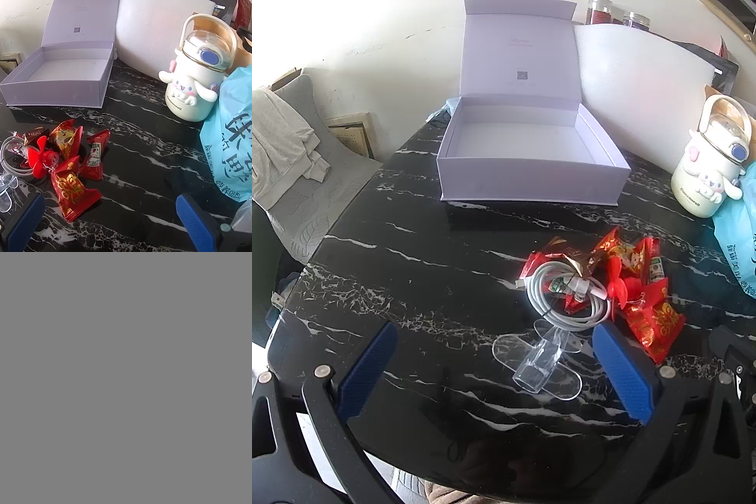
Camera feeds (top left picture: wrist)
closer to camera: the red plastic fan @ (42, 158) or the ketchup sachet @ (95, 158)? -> the red plastic fan
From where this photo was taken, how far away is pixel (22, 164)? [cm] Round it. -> 18 centimeters
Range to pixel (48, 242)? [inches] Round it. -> 5 inches
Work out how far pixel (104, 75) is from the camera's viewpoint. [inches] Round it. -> 11 inches
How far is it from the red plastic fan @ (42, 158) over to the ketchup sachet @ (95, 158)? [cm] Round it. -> 7 centimeters
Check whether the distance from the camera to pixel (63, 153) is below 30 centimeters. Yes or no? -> yes
